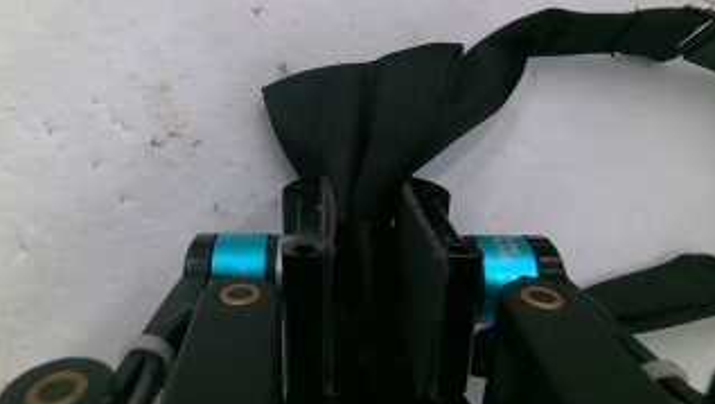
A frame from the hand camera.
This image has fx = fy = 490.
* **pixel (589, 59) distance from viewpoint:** 12.8 centimeters
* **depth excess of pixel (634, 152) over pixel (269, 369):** 6.7 centimeters
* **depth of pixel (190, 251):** 8.1 centimeters
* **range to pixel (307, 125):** 9.6 centimeters
